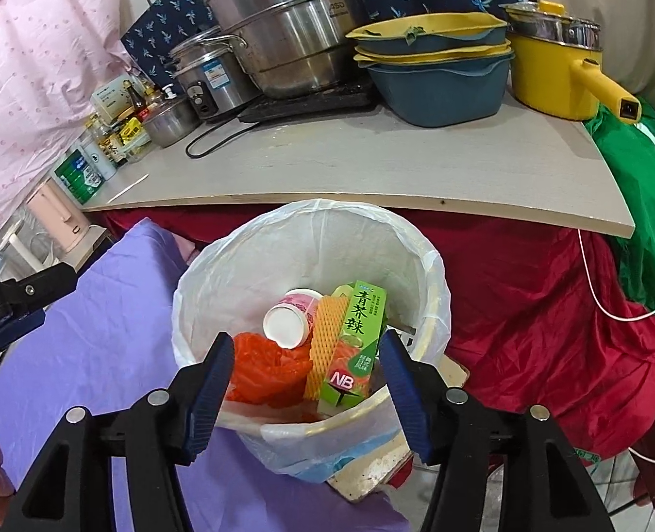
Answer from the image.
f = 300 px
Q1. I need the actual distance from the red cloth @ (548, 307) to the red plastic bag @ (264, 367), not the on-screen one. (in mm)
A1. 517 mm

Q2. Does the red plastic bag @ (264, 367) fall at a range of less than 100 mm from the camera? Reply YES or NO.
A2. NO

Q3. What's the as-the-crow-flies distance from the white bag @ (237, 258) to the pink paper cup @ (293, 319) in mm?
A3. 95 mm

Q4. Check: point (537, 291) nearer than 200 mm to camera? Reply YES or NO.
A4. NO

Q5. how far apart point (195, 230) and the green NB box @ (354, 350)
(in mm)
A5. 504 mm

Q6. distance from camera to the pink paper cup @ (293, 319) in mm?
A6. 321 mm

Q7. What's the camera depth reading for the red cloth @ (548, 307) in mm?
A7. 451 mm

